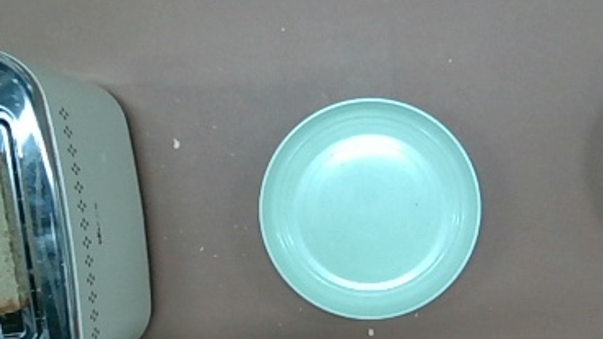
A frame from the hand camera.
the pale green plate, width about 19.8 cm
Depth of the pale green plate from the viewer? about 58.8 cm
